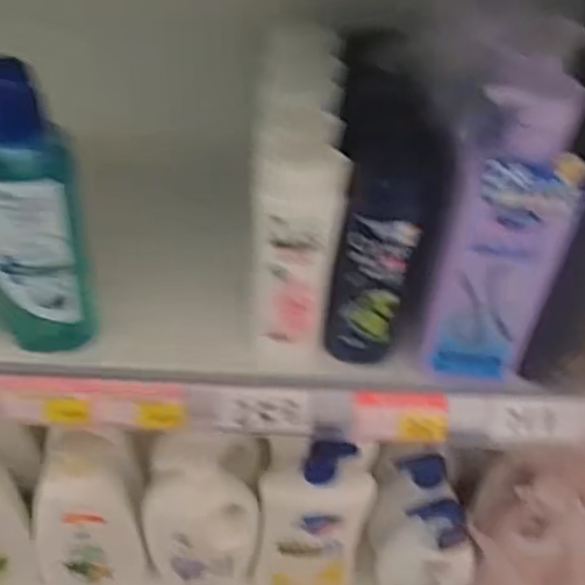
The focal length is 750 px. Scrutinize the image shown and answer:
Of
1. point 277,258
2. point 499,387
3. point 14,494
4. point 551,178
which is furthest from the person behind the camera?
point 14,494

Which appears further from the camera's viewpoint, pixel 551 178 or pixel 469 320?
pixel 469 320

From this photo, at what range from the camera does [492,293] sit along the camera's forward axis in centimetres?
51.9

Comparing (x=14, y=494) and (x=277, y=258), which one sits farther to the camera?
(x=14, y=494)

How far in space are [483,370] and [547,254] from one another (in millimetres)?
109

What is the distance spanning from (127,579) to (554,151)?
676mm

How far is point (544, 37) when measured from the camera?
1.567ft

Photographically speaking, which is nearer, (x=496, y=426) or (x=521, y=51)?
(x=521, y=51)

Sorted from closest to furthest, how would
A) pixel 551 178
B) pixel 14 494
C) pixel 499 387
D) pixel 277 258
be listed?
pixel 551 178 < pixel 277 258 < pixel 499 387 < pixel 14 494

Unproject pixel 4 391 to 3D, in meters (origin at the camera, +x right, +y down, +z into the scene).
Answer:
(-0.216, 0.074, 0.558)

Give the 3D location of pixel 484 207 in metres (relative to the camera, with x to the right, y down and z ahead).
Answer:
(0.119, -0.053, 0.473)

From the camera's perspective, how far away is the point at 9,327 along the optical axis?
0.552 metres

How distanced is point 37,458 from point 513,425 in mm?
507

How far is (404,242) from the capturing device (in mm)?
509

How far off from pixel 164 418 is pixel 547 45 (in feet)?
1.232

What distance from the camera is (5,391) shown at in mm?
557

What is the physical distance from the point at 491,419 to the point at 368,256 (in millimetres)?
171

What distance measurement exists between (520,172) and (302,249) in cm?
14.7

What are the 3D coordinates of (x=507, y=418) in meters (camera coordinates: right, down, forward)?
(0.166, 0.097, 0.579)

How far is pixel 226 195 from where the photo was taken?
550 millimetres

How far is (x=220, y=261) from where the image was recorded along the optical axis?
57.0 cm

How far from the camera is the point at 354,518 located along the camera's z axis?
783mm

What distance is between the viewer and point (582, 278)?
0.502 m
